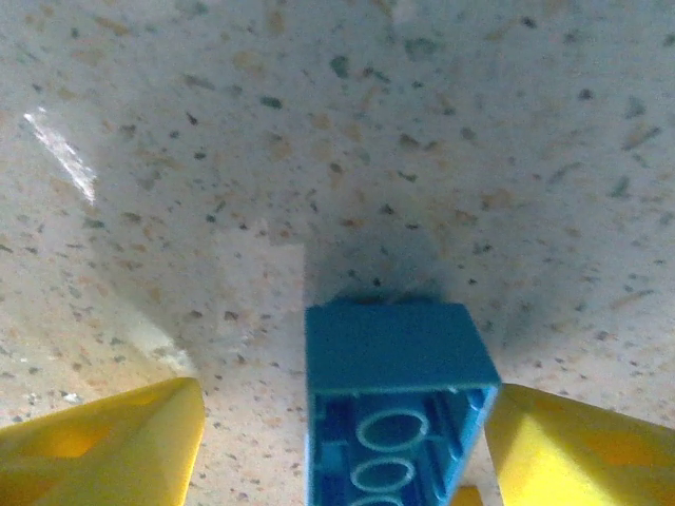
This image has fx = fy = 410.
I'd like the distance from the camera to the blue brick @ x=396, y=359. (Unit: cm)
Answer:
About 7 centimeters
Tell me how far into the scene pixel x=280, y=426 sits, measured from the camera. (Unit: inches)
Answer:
About 4 inches
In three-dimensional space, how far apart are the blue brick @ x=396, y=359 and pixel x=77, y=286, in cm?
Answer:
About 6 centimeters
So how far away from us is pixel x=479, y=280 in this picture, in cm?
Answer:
About 8 centimeters
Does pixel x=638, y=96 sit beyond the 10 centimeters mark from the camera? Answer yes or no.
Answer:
No
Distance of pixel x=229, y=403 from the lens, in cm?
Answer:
About 10 centimeters
